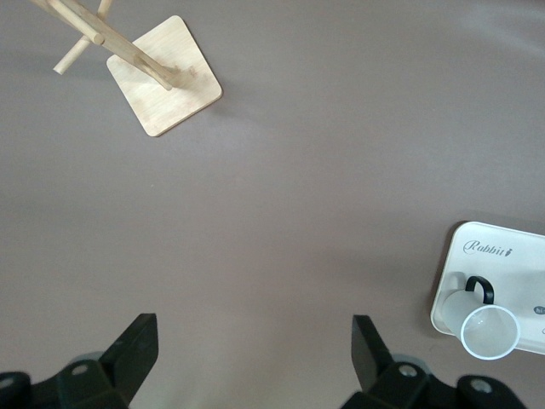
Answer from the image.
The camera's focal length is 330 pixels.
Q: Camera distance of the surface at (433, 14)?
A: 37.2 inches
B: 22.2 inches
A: B: 22.2 inches
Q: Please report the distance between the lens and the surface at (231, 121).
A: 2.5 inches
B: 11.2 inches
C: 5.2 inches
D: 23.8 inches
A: D: 23.8 inches
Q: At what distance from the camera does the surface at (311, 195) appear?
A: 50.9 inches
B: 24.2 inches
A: B: 24.2 inches
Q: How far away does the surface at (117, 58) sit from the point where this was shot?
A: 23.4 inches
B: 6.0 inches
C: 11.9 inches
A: A: 23.4 inches
